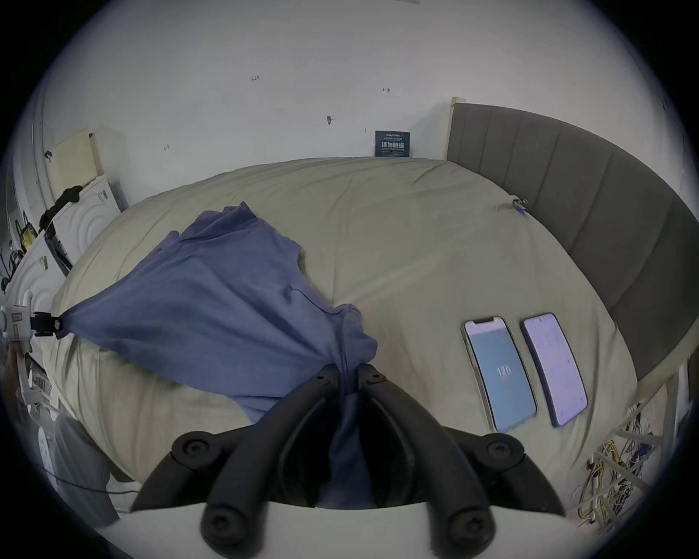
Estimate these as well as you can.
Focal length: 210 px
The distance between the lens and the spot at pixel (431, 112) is 75.3 cm.
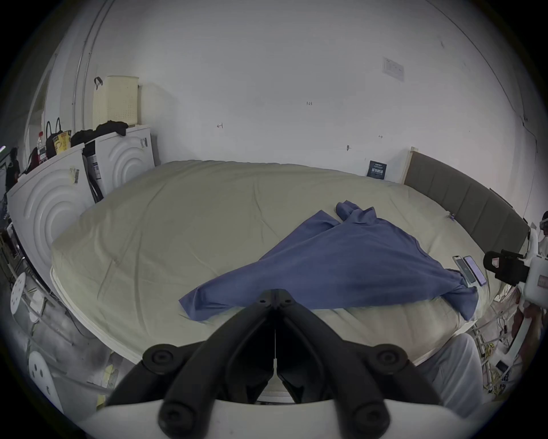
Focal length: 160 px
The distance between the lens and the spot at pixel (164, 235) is 38.6 cm.
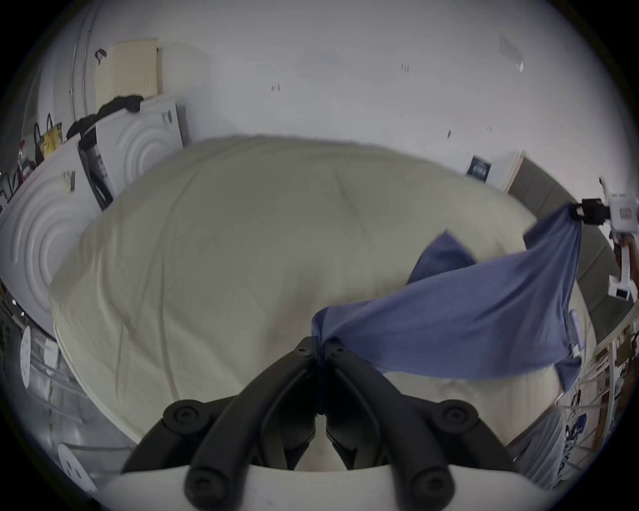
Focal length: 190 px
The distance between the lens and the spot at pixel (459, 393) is 17.8 cm.
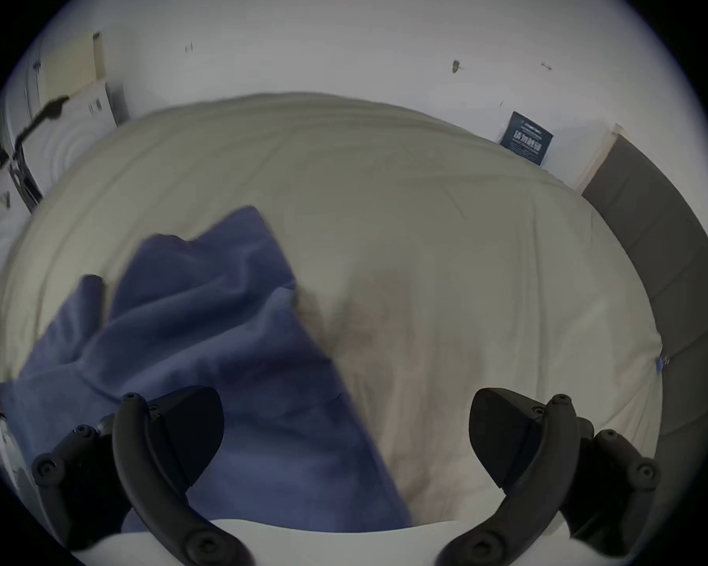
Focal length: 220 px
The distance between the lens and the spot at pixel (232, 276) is 14.3 cm.
